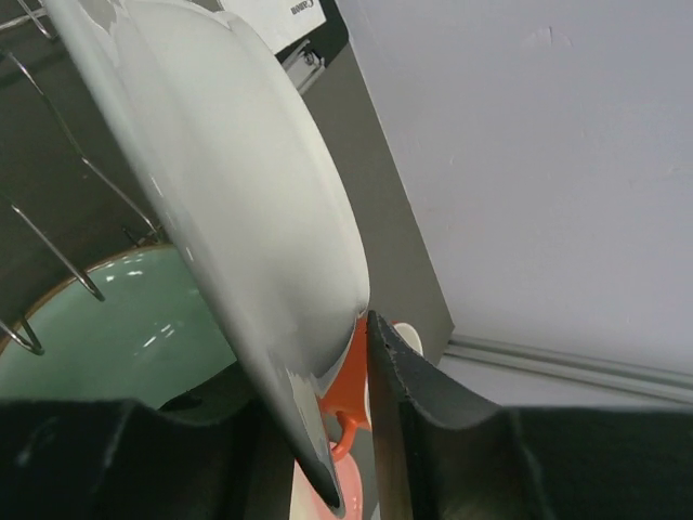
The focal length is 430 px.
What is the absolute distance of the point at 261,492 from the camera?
0.071 metres

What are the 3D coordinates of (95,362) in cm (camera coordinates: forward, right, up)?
(19.3, -11.5, -4.5)

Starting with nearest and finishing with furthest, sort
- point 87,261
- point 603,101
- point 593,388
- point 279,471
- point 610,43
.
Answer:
point 279,471 → point 87,261 → point 610,43 → point 603,101 → point 593,388

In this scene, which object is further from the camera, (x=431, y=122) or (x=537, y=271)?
(x=537, y=271)

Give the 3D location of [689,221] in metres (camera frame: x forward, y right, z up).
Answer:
(0.378, 0.309, 0.038)

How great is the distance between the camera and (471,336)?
65.6 centimetres

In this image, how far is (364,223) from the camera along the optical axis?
44.3cm

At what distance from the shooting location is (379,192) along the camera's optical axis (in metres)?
0.463

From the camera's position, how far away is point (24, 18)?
20.1 centimetres

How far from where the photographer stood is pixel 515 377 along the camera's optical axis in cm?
59.8

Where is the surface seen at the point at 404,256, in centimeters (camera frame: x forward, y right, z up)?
(51.7, 7.1, 0.9)

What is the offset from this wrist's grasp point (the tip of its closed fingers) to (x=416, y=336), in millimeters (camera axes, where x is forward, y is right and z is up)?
(187, 59, -37)

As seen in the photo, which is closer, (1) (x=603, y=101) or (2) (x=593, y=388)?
(1) (x=603, y=101)

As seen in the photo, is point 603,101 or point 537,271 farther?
point 537,271

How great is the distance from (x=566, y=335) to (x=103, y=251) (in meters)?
0.542

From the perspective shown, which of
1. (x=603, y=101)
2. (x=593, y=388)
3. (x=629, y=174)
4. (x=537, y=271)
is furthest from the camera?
(x=593, y=388)

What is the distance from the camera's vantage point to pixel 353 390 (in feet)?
0.949

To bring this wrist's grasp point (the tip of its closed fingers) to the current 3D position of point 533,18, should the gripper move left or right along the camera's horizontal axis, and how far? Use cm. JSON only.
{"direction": "right", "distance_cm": 14.9}

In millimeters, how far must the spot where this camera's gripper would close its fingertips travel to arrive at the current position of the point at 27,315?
143

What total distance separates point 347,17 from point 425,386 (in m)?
0.402

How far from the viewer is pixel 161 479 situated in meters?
0.041

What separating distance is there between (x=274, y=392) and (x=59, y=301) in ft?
0.549

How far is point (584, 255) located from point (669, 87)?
188mm

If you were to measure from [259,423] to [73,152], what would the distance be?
21.9cm

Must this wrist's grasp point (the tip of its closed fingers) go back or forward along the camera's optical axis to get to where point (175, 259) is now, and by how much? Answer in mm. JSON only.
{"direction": "forward", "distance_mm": 68}

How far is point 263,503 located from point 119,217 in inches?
8.61

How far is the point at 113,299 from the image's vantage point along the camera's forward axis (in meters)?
0.205
